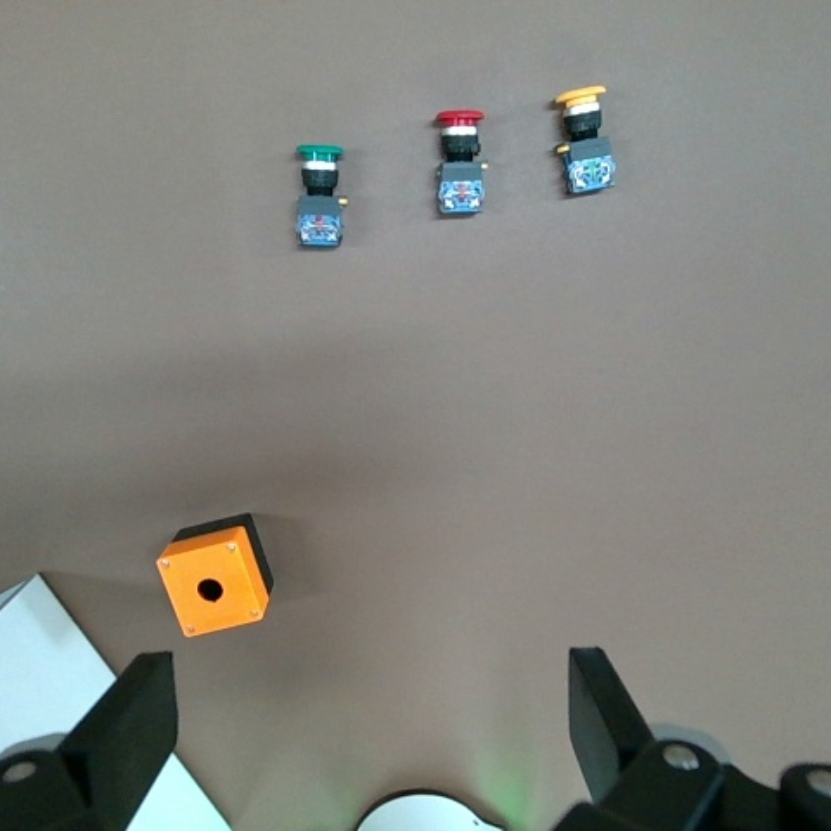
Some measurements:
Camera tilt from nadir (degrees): 15
